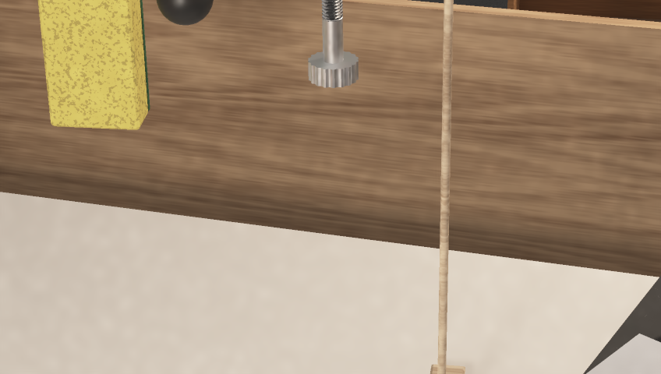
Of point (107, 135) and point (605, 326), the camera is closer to point (605, 326).
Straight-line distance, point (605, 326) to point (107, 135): 0.73 m.
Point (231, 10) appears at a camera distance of 1.76 m.
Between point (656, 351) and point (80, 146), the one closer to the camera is point (656, 351).
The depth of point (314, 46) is 1.75 m.
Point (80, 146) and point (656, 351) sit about 0.89 m from each other.
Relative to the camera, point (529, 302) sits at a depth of 1.47 m.
